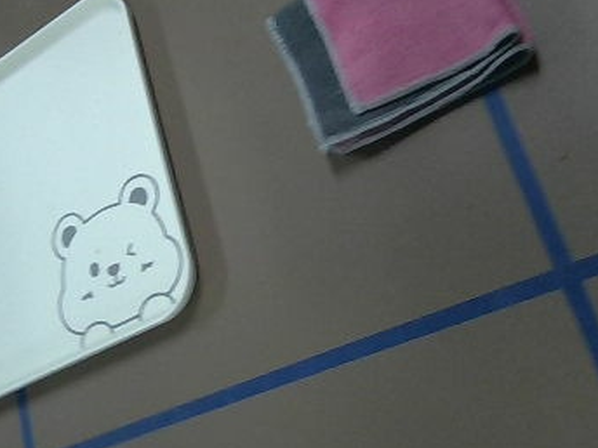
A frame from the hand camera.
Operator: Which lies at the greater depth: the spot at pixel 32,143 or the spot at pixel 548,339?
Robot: The spot at pixel 32,143.
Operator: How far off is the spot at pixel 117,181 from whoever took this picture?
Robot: 56.8 cm.
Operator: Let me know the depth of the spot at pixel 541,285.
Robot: 41.2 cm.
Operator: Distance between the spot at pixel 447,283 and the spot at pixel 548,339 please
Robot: 5.8 cm.
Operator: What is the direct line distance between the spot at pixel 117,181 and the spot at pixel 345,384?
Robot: 22.7 cm.
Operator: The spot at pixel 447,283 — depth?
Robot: 43.6 cm.
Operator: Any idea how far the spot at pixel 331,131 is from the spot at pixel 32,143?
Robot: 27.6 cm.
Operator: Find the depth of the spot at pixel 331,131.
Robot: 47.1 cm.
